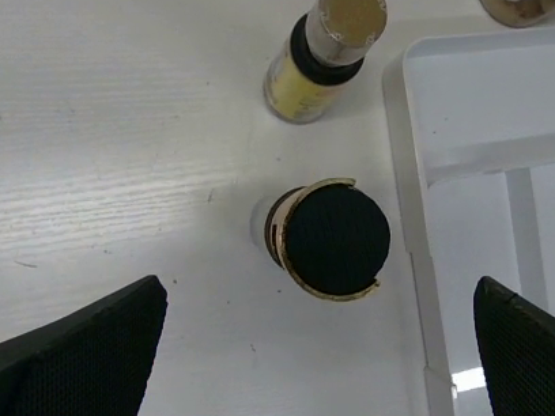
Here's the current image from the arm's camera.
| the gold-labelled bottle located at [324, 52] forward separation from the jaw tips along the tool axis | 11.2 cm. |
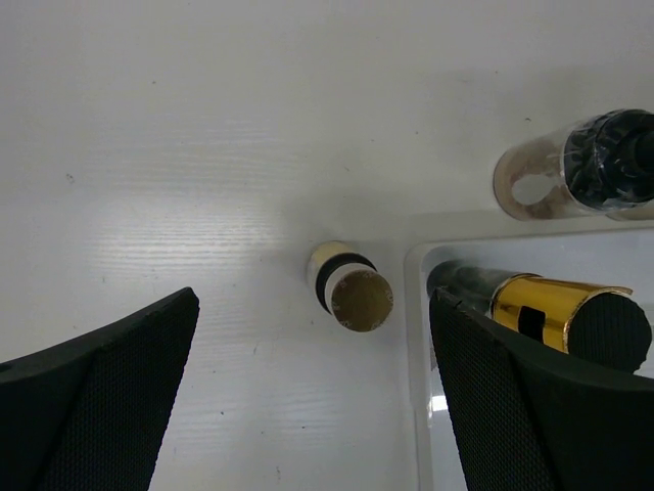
| the bottle located at [591, 168] forward separation from the jaw tips along the tool axis | 10.1 cm. |
